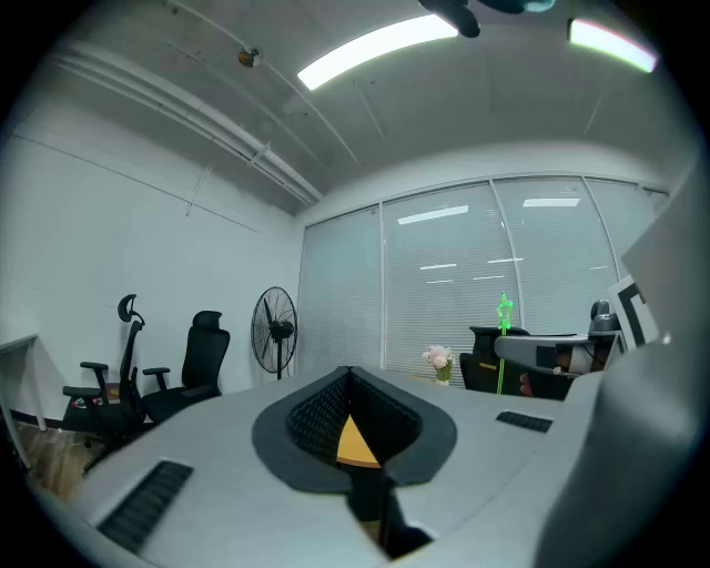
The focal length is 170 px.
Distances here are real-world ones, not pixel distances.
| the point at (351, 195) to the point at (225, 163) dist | 1.65 meters |
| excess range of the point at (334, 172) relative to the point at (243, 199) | 0.49 meters |
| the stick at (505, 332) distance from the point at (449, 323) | 1.26 meters |
